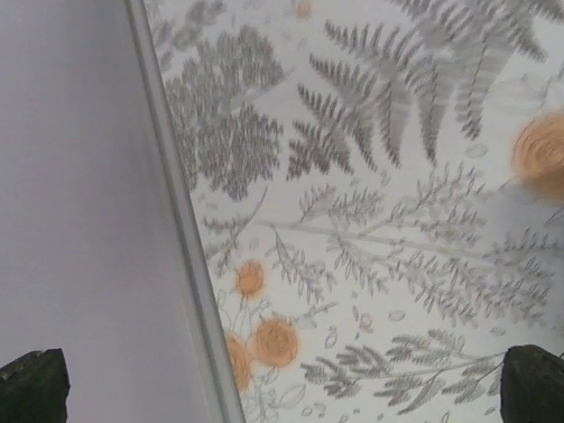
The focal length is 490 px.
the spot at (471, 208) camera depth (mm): 233
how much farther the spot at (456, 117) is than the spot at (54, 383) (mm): 146
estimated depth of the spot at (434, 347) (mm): 239
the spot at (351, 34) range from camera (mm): 265
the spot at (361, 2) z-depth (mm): 263
